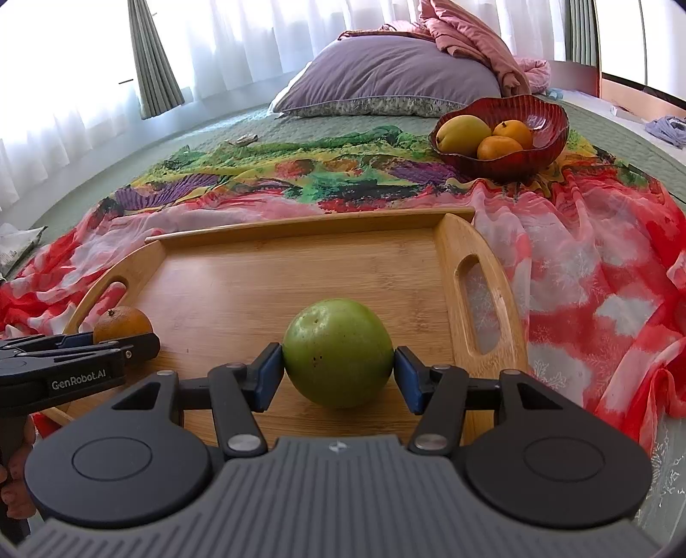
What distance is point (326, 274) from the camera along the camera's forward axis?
25.9 centimetres

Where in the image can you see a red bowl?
(545, 142)

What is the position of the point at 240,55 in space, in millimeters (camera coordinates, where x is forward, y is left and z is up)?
(1274, 504, 1096)

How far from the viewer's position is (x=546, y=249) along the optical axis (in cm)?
23.4

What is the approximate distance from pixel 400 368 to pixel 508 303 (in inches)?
3.33

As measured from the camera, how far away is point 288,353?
0.129m

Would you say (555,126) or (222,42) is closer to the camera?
(555,126)

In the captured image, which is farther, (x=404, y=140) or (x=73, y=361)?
(x=404, y=140)

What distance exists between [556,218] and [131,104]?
1845 millimetres

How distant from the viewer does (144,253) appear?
31.4 cm

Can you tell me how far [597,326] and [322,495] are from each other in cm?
22.0

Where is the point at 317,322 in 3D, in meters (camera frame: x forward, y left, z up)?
(0.127, 0.009, -0.020)

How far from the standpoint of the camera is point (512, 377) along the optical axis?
0.081 metres

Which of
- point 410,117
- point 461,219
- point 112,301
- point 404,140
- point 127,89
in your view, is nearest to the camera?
point 461,219

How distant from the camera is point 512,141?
0.352m

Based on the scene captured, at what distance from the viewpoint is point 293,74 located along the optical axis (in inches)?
52.49

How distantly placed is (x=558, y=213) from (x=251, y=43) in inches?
62.47

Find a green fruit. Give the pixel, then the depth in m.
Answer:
(338,359), 0.120 m

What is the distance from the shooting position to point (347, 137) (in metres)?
0.566
